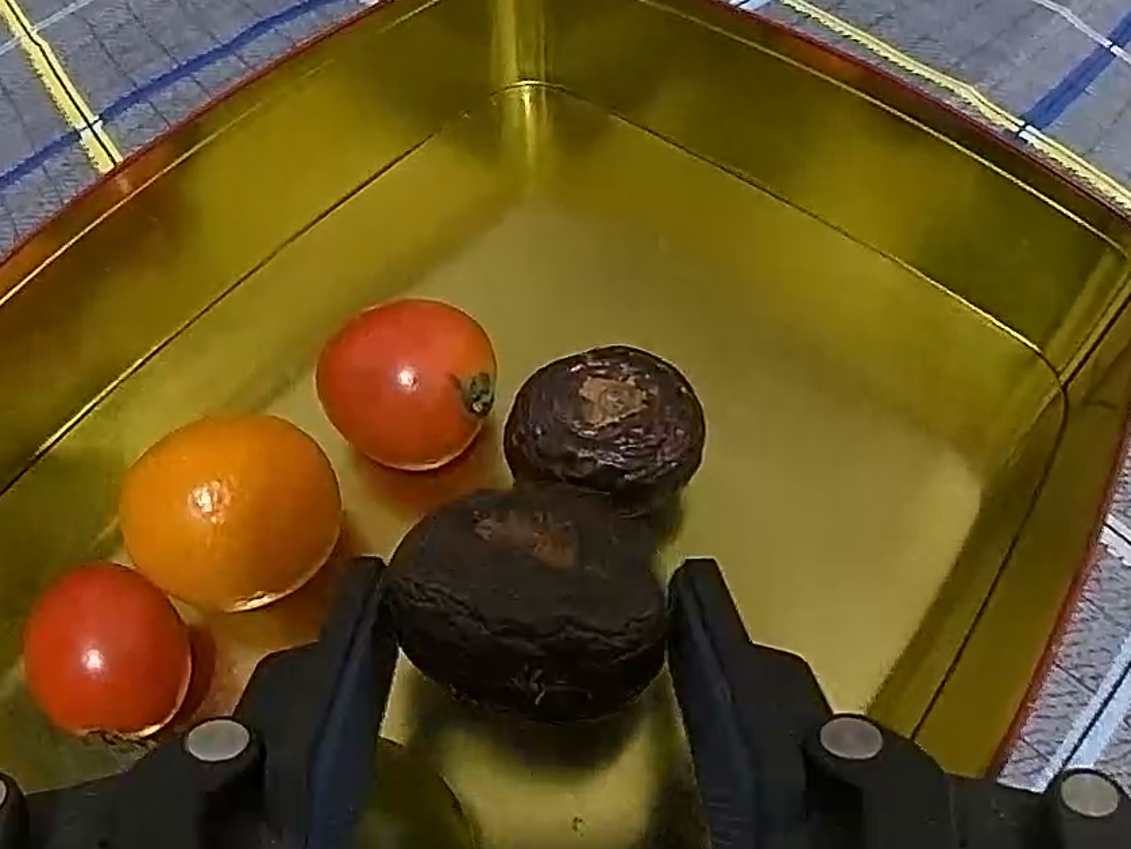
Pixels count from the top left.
(1) Does the dark wrinkled fruit @ (522, 599) surpass 1 centimetre in width?
Solution: Yes.
(2) What depth does the camera see the dark wrinkled fruit @ (522, 599) at, in cm? Roughly is fine. Digits only.
Solution: 10
